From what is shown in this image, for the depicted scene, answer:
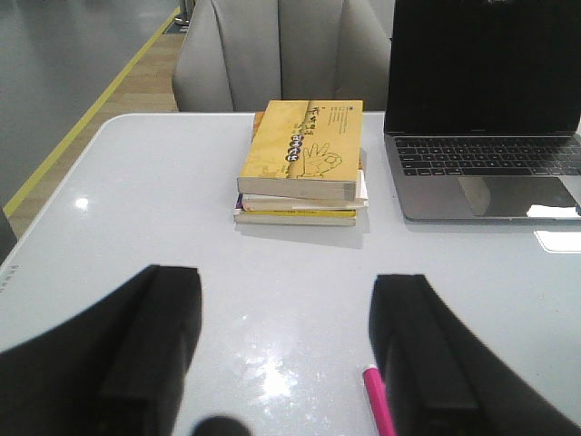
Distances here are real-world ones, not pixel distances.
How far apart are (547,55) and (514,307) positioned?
0.398 m

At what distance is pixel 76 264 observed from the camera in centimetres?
51.5

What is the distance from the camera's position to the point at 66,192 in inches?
24.49

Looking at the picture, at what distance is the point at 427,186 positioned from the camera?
601 millimetres

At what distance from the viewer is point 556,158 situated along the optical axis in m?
0.647

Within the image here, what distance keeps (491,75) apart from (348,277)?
396mm

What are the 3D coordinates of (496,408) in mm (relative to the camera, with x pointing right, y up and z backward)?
(31, -32, -69)

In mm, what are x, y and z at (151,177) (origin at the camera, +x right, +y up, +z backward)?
(-203, 29, -646)

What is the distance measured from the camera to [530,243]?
525mm

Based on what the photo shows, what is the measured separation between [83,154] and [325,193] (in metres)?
0.404

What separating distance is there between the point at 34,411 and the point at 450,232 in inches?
21.03

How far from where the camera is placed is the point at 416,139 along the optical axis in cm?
69.7

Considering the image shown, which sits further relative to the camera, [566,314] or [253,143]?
[253,143]

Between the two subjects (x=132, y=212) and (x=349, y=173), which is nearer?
(x=349, y=173)

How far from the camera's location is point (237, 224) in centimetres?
56.3

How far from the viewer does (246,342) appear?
1.411 feet

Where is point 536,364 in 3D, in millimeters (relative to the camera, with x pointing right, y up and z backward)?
(222, -151, -406)

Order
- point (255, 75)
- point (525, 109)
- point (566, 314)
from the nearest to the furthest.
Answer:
point (566, 314) < point (525, 109) < point (255, 75)

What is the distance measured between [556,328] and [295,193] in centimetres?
30.3

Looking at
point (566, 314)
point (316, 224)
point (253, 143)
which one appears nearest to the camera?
point (566, 314)

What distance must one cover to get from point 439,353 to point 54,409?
0.063 metres

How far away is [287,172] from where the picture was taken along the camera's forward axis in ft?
1.765
